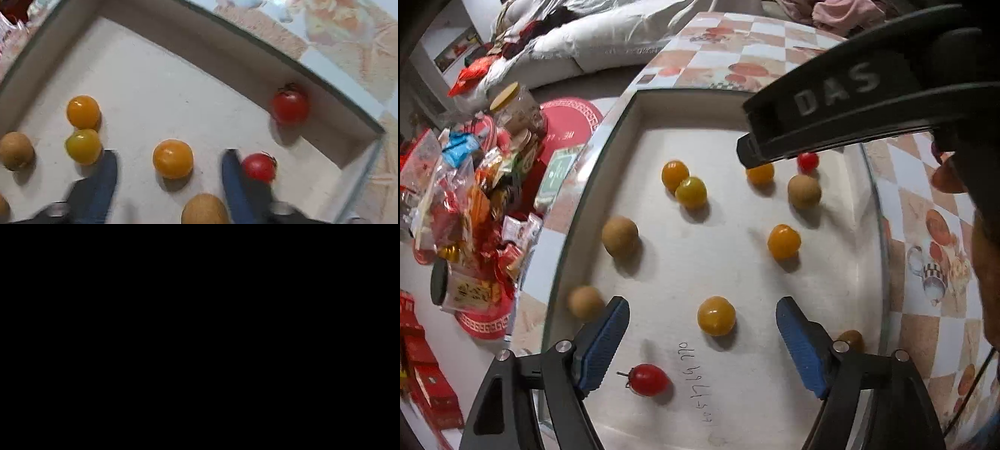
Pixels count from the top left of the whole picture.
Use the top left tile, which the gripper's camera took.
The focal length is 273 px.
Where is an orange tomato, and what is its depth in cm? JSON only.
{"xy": [173, 159], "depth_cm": 13.6}
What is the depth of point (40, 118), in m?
0.18
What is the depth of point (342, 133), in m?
0.13
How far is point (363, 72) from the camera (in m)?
0.14
